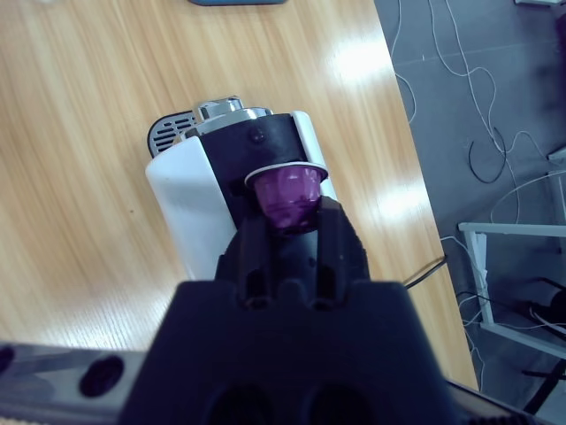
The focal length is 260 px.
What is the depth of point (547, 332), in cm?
184.5
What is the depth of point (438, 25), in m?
1.583
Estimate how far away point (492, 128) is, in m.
1.790
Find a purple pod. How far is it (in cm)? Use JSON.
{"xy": [287, 188], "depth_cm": 11.1}
